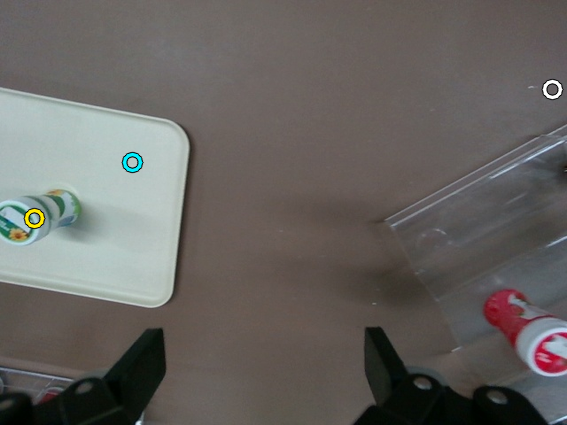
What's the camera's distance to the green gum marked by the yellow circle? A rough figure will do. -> about 39 centimeters
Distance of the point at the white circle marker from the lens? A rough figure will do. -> about 42 centimeters
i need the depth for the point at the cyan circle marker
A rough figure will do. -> about 45 centimeters
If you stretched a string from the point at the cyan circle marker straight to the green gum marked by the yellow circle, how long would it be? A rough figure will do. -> about 13 centimeters
